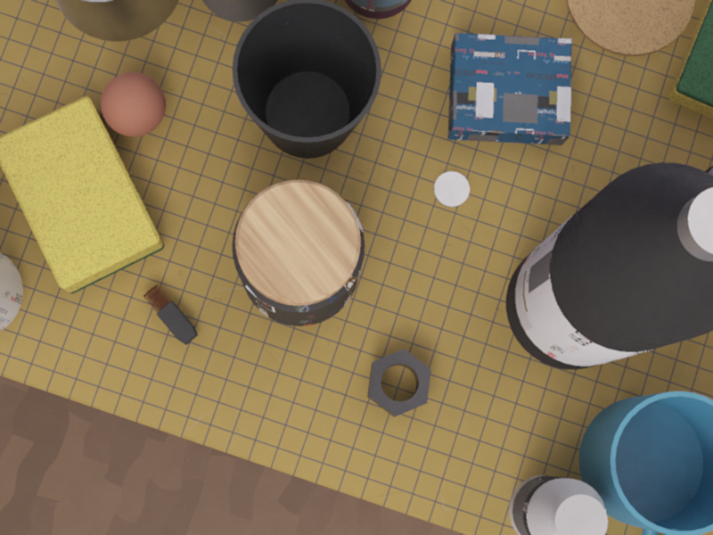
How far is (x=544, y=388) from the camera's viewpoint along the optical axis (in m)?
0.815

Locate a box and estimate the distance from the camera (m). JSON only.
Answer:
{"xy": [510, 89], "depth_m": 0.815}

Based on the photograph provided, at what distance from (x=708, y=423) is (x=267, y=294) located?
0.964 ft

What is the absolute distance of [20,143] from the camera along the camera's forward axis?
795mm

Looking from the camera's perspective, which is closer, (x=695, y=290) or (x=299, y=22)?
(x=695, y=290)

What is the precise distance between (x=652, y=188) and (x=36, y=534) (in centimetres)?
118.1

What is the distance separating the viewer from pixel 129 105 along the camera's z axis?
0.790 metres

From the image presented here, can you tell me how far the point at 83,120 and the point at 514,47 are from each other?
29.2 cm

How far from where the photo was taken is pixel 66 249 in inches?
30.95

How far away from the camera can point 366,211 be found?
82.8 cm

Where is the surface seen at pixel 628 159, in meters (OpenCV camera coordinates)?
(0.188, -0.075, 0.840)

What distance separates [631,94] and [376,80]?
0.209 metres

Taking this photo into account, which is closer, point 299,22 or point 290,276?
point 290,276

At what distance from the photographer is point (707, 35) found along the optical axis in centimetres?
82.8

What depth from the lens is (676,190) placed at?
1.827ft

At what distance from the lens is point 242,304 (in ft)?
2.677

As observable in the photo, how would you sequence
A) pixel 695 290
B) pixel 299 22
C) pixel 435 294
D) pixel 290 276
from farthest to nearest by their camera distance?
pixel 435 294 > pixel 299 22 > pixel 290 276 > pixel 695 290

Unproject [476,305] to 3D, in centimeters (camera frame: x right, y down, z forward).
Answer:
(8.1, 2.6, 82.1)

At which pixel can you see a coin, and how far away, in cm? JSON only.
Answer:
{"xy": [451, 189], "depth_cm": 83.0}
